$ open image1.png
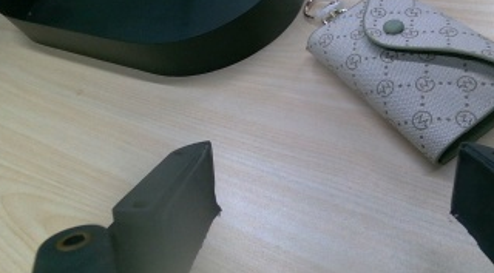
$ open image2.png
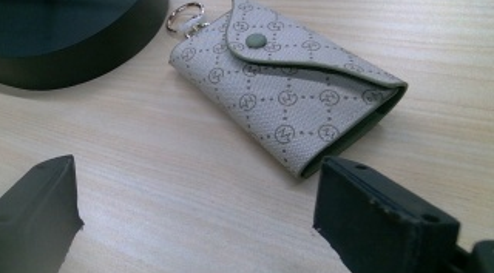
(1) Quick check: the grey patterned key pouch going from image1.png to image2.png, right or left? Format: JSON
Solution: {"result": "left"}
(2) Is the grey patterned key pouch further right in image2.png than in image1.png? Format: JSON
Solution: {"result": "no"}
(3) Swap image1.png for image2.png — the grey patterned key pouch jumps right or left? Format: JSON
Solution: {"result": "left"}
